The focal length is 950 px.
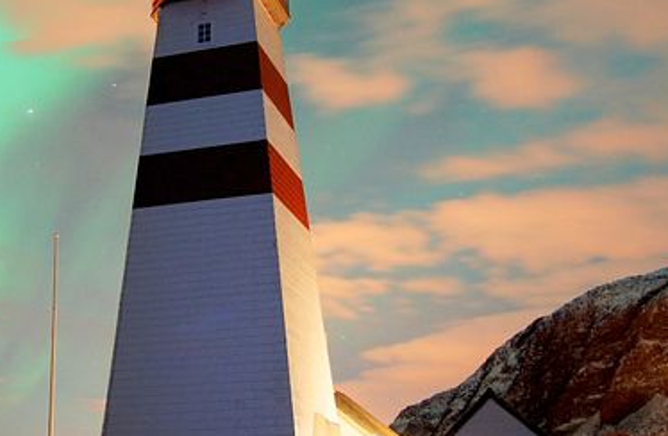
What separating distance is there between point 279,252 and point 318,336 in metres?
3.71

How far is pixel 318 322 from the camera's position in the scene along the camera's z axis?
26608 millimetres

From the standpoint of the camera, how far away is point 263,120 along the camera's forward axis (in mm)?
24813

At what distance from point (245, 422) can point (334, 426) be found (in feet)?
13.0

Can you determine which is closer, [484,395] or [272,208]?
[272,208]

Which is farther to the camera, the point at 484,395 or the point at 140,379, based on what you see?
the point at 484,395

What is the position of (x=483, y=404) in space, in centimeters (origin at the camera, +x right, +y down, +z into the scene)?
(467, 592, 3148)

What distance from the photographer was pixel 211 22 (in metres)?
26.5

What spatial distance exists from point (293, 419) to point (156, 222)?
618cm

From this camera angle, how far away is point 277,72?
2770cm

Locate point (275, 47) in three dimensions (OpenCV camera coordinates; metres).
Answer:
(-1.74, -5.13, 28.21)

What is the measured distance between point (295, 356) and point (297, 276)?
2.51 meters

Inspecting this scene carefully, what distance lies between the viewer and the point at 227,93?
25.4m

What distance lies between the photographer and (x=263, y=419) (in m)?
22.5

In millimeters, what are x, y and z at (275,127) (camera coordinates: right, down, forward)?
(-1600, -2480, 25926)

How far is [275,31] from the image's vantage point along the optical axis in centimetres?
2863

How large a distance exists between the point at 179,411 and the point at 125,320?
2.79m

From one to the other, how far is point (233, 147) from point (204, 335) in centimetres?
499

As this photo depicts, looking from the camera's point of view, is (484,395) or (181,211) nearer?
(181,211)

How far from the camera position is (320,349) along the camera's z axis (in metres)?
26.3

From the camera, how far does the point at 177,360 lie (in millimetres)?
23262
